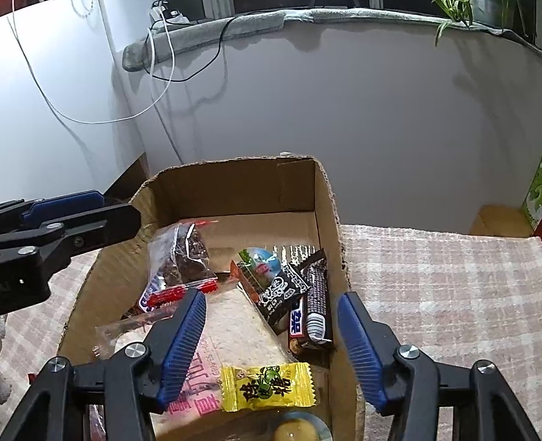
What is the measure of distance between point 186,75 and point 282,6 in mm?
803

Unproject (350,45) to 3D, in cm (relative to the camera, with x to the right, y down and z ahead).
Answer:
(15.4, -33.5, 45.1)

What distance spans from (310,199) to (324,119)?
1.216ft

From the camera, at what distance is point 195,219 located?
0.28 m

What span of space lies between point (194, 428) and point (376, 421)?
0.11m

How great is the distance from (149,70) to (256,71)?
0.28 metres

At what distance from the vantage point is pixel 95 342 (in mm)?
155

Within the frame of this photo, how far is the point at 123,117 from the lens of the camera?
65.0cm

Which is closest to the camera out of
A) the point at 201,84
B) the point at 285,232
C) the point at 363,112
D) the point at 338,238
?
the point at 338,238

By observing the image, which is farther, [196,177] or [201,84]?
[201,84]

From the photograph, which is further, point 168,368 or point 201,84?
point 201,84

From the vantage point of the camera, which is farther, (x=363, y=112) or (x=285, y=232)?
(x=363, y=112)

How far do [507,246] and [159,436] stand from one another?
1.062ft

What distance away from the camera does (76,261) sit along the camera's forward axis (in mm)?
269

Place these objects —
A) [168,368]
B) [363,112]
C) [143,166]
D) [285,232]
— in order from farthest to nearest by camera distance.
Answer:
[143,166], [363,112], [285,232], [168,368]

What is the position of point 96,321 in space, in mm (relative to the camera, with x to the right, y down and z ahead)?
(-124, 71, 162)

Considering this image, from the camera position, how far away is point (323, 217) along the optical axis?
0.22m

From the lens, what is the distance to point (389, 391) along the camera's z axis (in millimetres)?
62

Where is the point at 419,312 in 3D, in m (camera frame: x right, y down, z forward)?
(0.112, 0.069, 0.183)

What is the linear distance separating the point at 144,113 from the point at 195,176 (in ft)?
1.79

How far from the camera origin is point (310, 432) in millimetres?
117

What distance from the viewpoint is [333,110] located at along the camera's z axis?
551 mm

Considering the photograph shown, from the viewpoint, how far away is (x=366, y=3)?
89.9 cm
